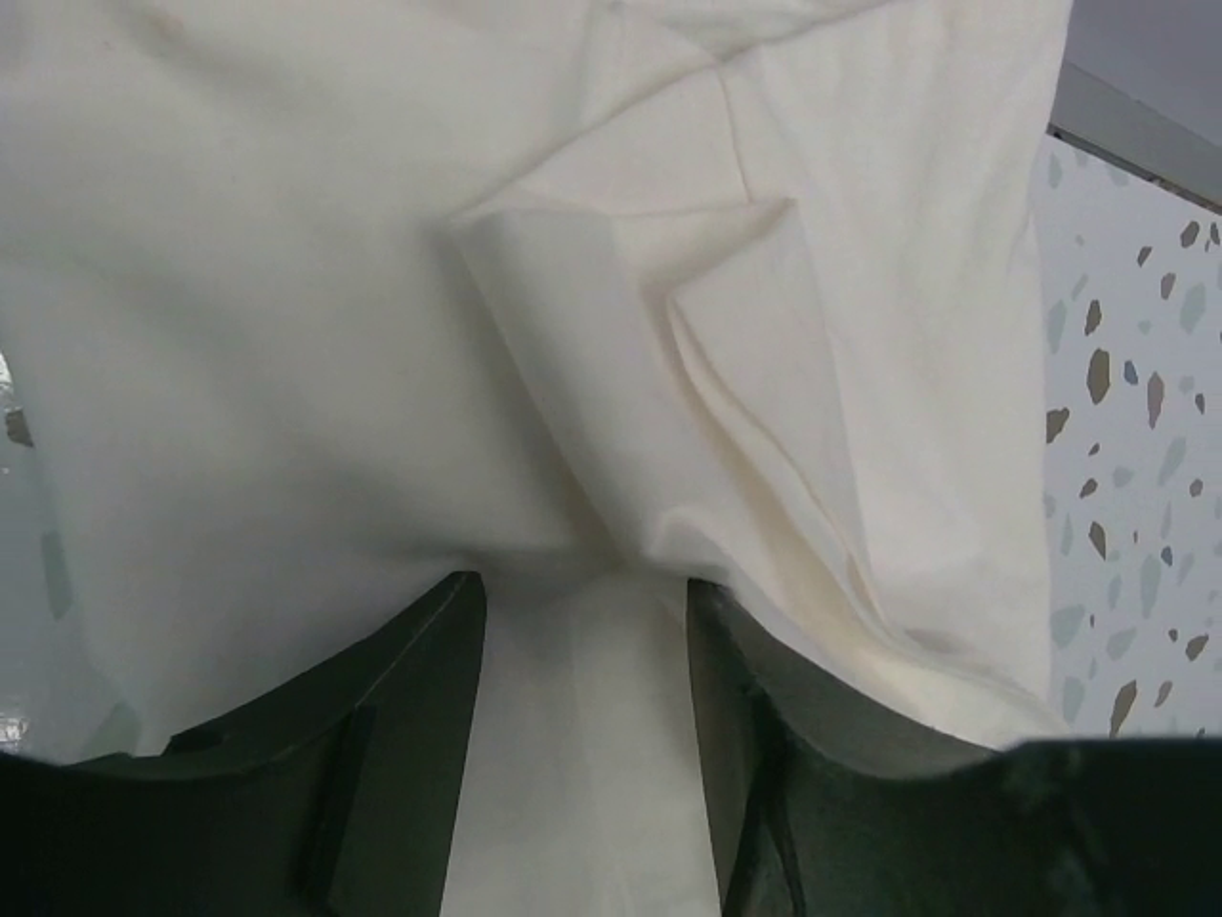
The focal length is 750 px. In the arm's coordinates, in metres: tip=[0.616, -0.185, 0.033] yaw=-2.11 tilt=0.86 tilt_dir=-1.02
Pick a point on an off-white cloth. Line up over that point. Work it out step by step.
Off-white cloth: pixel (548, 295)
Going straight down, the gripper lands at: (567, 579)
Error right in the picture: about -0.009 m
Error up in the picture: about 0.056 m
Picture right, in the arm's axes = (cos(yaw), sin(yaw)) = (cos(-2.11), sin(-2.11)) = (-0.513, -0.858)
Picture up, in the arm's axes = (-sin(yaw), cos(yaw)) = (0.858, -0.513)
Move = error right * picture right + error up * picture up = -0.009 * (-0.513, -0.858) + 0.056 * (0.858, -0.513) = (0.053, -0.021) m
New position = tip + move = (0.616, -0.185) + (0.053, -0.021) = (0.669, -0.206) m
Length of the move = sqrt(0.053^2 + (-0.021)^2) = 0.057 m
Lined up to begin with (within 0.02 m)? 0.057 >= 0.02, so no
